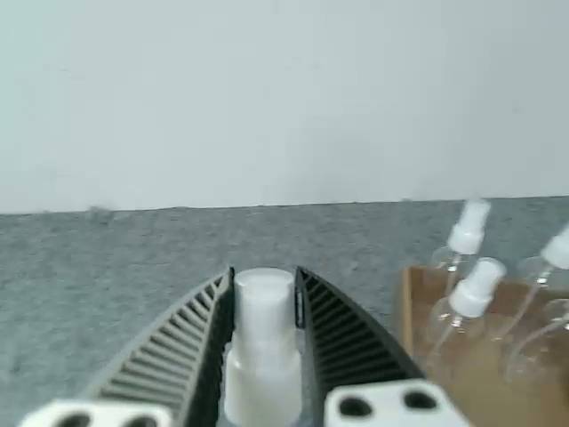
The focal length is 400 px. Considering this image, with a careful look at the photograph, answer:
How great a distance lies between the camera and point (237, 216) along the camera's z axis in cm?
50.7

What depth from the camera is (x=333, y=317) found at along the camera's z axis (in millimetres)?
100

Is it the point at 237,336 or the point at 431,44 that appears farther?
the point at 431,44

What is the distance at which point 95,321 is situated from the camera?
392 mm

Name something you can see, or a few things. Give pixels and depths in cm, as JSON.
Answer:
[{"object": "pale wall", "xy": [284, 89], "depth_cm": 46.3}]

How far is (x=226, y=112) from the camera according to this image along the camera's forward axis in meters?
0.479

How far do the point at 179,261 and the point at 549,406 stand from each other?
1.223 feet

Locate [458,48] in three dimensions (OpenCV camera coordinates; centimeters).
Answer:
(19.2, -17.3, 43.2)

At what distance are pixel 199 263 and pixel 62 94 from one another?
0.797 ft

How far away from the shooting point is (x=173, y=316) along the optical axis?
0.324 feet

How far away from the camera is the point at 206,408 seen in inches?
3.32

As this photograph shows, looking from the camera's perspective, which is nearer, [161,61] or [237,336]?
[237,336]

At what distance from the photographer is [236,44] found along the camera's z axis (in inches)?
16.87

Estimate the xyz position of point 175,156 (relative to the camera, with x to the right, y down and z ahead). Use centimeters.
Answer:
(-12.8, -7.0, 50.9)

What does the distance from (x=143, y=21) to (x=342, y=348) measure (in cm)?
42.1

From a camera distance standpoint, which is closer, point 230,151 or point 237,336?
point 237,336

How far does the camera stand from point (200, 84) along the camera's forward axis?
18.03 inches

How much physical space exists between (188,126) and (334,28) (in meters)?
0.200
